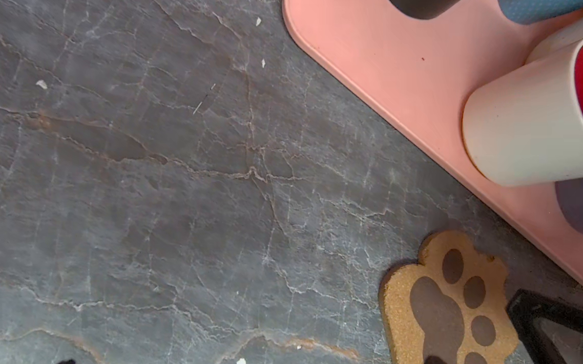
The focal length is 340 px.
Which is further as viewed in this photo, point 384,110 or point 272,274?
point 384,110

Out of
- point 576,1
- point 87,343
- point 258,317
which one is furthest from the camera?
point 576,1

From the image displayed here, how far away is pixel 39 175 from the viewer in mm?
172

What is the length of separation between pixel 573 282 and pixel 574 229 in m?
0.044

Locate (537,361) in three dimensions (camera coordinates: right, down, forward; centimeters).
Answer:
(11.2, 7.8, 17.7)

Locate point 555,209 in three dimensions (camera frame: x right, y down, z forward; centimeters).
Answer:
(23.2, 2.3, 34.2)

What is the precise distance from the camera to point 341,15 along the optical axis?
273 mm

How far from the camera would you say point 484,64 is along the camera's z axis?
1.091 feet

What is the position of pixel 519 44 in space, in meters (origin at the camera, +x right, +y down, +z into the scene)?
(0.213, -0.122, 0.359)

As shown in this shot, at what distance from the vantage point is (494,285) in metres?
0.294

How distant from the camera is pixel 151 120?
7.97 inches

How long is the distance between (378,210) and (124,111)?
0.186m

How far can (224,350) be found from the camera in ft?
0.659

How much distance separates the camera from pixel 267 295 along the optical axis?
0.714ft

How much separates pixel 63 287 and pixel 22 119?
0.290 feet

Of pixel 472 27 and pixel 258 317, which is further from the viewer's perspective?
pixel 472 27

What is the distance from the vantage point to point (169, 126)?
20.7cm

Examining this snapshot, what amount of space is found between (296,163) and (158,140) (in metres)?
0.093

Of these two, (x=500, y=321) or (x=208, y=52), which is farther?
(x=500, y=321)

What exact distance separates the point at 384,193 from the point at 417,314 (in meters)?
0.083

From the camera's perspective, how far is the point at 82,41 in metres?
0.191

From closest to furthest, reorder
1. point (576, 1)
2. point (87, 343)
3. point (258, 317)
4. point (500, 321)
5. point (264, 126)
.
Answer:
point (87, 343) → point (258, 317) → point (264, 126) → point (500, 321) → point (576, 1)

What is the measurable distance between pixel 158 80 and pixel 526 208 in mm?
317
